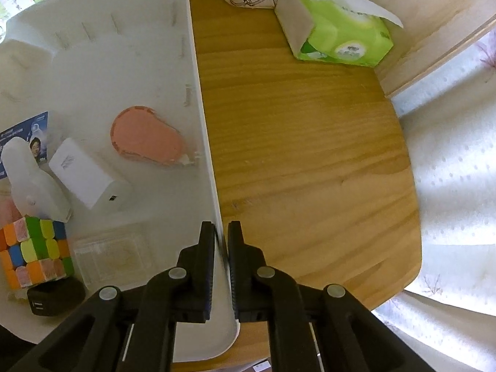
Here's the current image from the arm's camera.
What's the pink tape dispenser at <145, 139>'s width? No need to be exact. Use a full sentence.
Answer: From the image, the width of the pink tape dispenser at <145, 139> is estimated at 41 mm.
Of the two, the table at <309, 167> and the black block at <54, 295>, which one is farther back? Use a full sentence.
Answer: Comparing how far the table at <309, 167> and the black block at <54, 295> are from the camera, the farther is the table.
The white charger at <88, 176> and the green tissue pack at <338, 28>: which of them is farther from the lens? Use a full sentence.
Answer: Looking at the white charger at <88, 176> and the green tissue pack at <338, 28>, the one further back is the green tissue pack.
